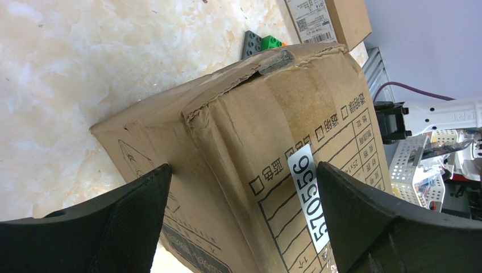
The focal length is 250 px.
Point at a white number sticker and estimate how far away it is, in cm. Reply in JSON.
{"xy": [300, 160], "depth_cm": 14.1}
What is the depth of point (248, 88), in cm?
12.1
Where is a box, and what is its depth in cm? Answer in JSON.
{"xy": [330, 20], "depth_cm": 45.2}
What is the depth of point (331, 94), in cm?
15.6
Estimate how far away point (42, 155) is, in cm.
25.3
